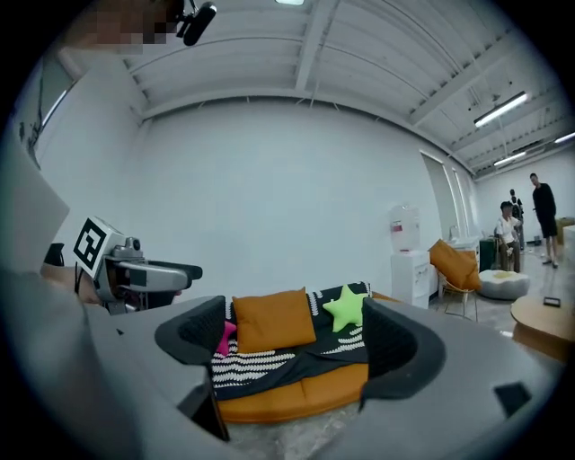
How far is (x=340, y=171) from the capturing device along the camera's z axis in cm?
134.3

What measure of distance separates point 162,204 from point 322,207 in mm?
1540

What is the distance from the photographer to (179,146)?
1109mm

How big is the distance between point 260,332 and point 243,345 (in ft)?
0.498

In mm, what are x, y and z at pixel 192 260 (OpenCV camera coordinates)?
(-812, 249, 1009)

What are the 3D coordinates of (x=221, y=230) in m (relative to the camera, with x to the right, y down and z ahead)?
(-0.562, -0.003, 1.081)

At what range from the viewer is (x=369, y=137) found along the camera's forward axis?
152.8cm

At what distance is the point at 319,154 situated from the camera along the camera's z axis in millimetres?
1332

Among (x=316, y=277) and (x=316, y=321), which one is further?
(x=316, y=277)

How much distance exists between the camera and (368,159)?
144.8 cm

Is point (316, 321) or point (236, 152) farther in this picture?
point (236, 152)

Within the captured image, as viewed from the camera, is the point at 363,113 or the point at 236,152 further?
the point at 363,113

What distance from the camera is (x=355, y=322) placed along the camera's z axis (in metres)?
0.896

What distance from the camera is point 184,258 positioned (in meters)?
1.000

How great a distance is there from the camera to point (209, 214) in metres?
1.083

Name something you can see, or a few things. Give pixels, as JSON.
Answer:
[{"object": "whole sofa", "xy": [305, 395]}, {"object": "blanket", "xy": [269, 363]}]

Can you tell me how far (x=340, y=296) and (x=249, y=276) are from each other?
0.765 m

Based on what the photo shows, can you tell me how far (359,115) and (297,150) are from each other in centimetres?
141.0
